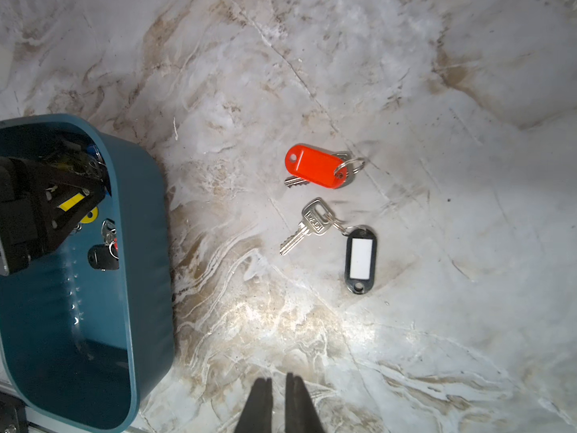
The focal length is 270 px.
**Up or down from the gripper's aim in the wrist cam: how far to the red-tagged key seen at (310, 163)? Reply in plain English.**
Estimate: 4.4 centimetres up.

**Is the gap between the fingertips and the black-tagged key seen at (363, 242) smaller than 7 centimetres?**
No.

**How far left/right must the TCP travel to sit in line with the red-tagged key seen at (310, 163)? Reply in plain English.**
2.2 centimetres to the right.

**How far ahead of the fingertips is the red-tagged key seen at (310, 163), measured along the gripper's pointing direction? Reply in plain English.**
Roughly 14.4 centimetres.

